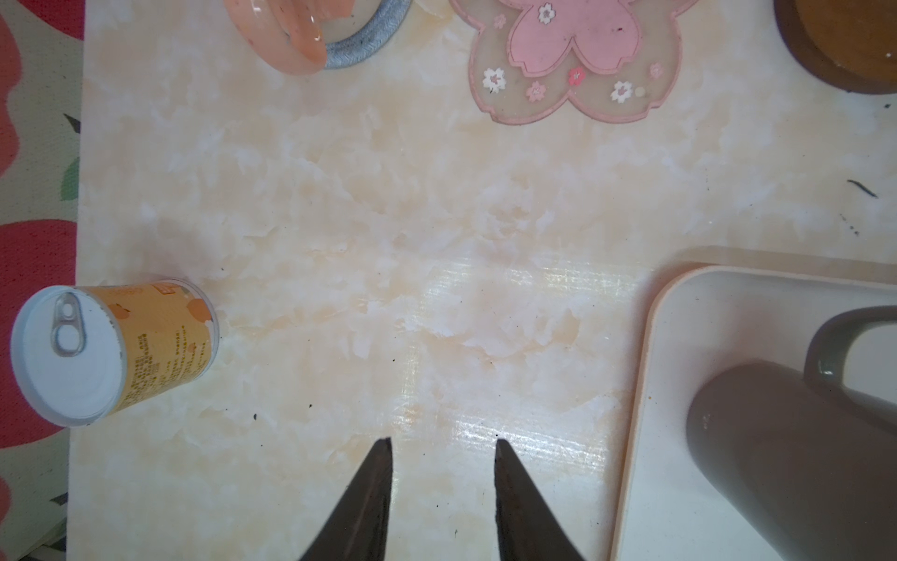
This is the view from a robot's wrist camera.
Measured horizontally, which side edge of the photo is a shorter distance from the small orange can at (111, 350): right or left?
left
Seen from the camera, to align the gripper with the small orange can at (111, 350), should I move the small orange can at (111, 350) left or right?
right
